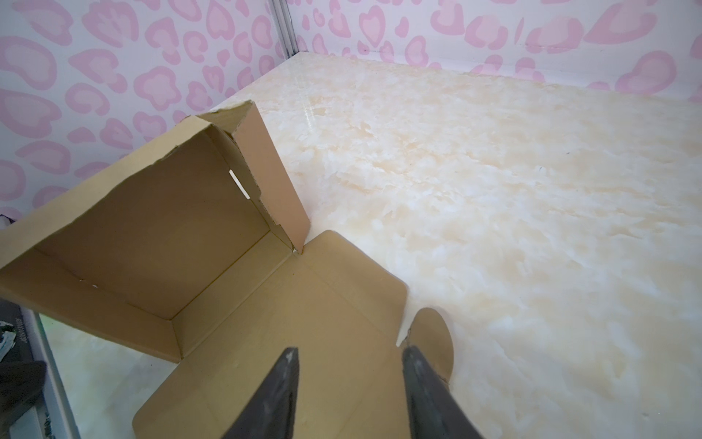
the box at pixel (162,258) left-right relation to gripper: left
the box axial distance ahead of gripper (centimeters): 13.3
